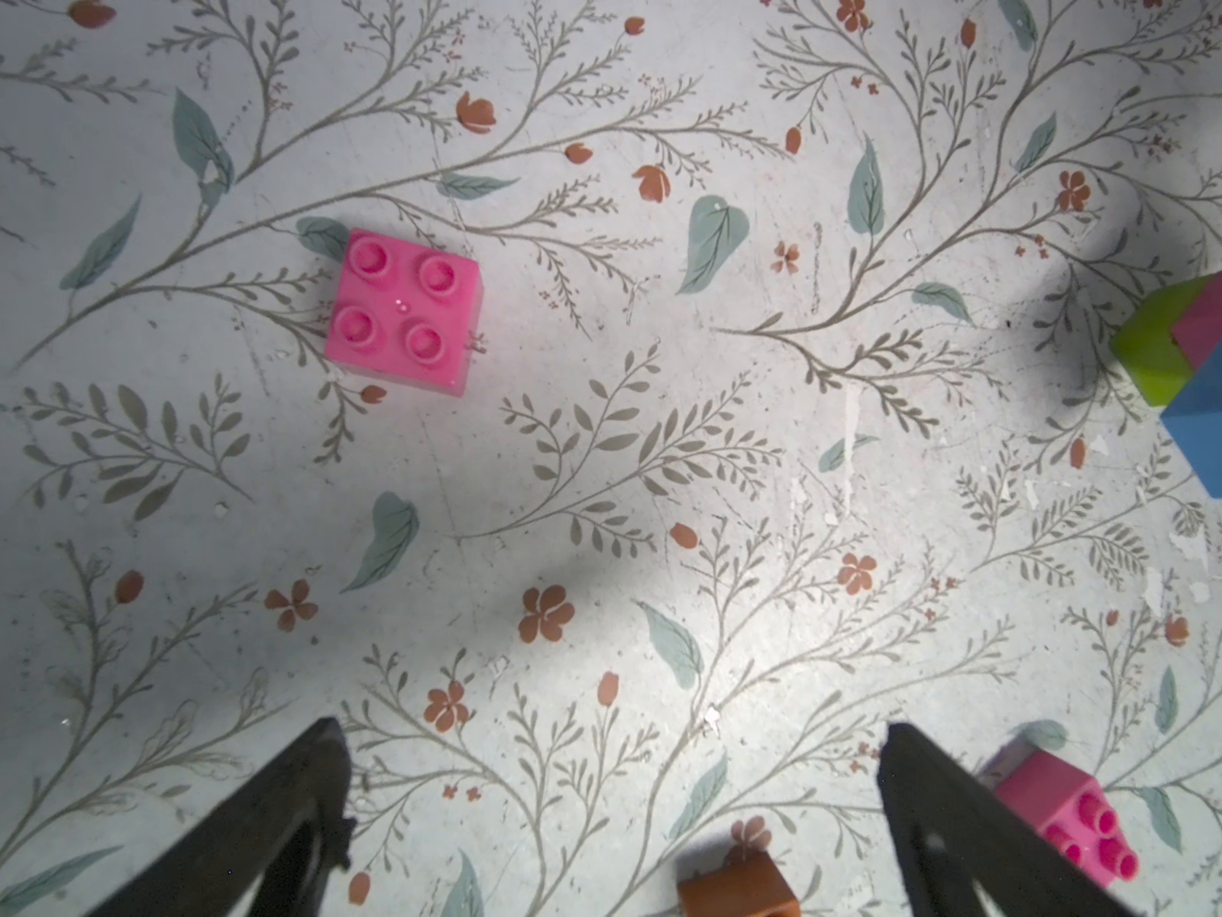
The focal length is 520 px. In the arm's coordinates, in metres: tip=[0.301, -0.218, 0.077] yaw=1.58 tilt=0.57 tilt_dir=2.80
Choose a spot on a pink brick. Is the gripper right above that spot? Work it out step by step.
Pink brick: pixel (408, 297)
Where the gripper would land: (587, 652)
Error right in the image: about -0.048 m
Error up in the image: about 0.090 m
Image right, in the arm's axes = (cos(yaw), sin(yaw)) = (cos(1.58), sin(1.58)) = (-0.009, 1.000)
Image up, in the arm's axes = (-sin(yaw), cos(yaw)) = (-1.000, -0.009)
Move = error right * image right + error up * image up = -0.048 * (-0.009, 1.000) + 0.090 * (-1.000, -0.009) = (-0.090, -0.049) m
Target = tip + move = (0.301, -0.218) + (-0.090, -0.049) = (0.211, -0.267) m
Distance to move = sqrt((-0.090)^2 + (-0.049)^2) = 0.102 m
Lined up (within 0.02 m)? 0.102 >= 0.02, so no
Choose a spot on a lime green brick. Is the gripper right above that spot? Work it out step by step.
Lime green brick: pixel (1146, 351)
Where the gripper would land: (587, 652)
Error right in the image: about 0.206 m
Error up in the image: about 0.092 m
Image right, in the arm's axes = (cos(yaw), sin(yaw)) = (cos(1.58), sin(1.58)) = (-0.009, 1.000)
Image up, in the arm's axes = (-sin(yaw), cos(yaw)) = (-1.000, -0.009)
Move = error right * image right + error up * image up = 0.206 * (-0.009, 1.000) + 0.092 * (-1.000, -0.009) = (-0.094, 0.205) m
Target = tip + move = (0.301, -0.218) + (-0.094, 0.205) = (0.207, -0.013) m
Distance to move = sqrt((-0.094)^2 + 0.205^2) = 0.226 m
Lined up (within 0.02 m)? 0.226 >= 0.02, so no
